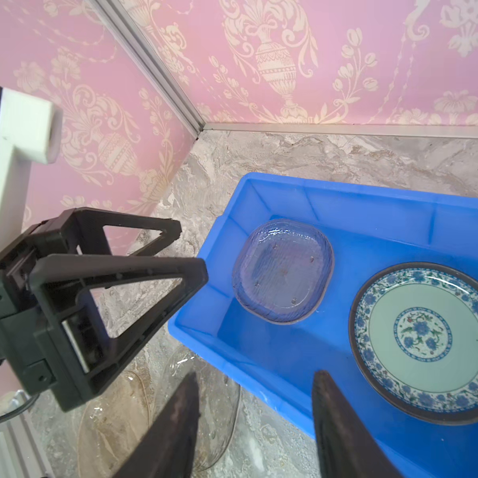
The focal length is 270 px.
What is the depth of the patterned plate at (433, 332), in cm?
26.8
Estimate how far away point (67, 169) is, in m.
0.566
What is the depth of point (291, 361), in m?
0.352
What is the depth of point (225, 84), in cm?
59.8
